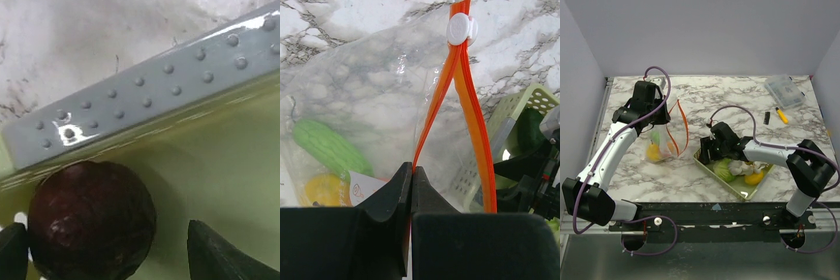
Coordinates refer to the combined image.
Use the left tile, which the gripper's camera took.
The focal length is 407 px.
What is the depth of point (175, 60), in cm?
7.5
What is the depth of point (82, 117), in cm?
8.4
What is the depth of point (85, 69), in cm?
17.3
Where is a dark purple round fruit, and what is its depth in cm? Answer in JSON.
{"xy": [91, 225], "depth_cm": 11.8}
